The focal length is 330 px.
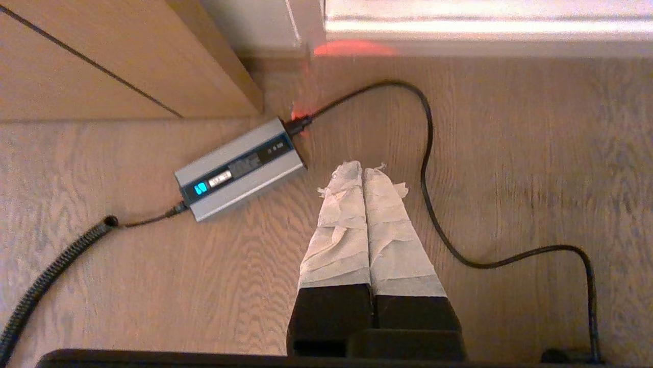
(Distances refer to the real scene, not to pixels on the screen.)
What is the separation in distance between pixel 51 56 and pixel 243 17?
258 mm

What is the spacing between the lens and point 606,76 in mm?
608

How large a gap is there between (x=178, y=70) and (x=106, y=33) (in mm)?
95

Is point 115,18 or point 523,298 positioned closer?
point 115,18

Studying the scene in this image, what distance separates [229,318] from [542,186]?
624 mm

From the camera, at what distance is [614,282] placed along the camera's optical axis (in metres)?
0.573

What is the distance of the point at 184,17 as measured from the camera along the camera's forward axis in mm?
334

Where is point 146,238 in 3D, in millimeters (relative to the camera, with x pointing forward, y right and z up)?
(640, -353, -98)

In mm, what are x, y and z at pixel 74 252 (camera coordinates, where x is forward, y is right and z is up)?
(628, -486, -123)

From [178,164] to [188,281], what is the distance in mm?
227

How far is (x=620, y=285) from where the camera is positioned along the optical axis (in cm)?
57.2

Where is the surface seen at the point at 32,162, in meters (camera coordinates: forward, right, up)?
(0.673, -0.607, 0.053)

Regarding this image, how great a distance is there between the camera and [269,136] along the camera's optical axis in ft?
1.937

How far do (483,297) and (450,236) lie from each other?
12.0 cm

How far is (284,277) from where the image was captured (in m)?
0.615

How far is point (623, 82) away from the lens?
0.605m

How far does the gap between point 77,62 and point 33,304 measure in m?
0.509

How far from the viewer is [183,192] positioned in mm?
587

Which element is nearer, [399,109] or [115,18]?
[115,18]

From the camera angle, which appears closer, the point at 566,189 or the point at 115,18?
the point at 115,18

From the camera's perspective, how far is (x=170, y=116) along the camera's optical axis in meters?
0.625
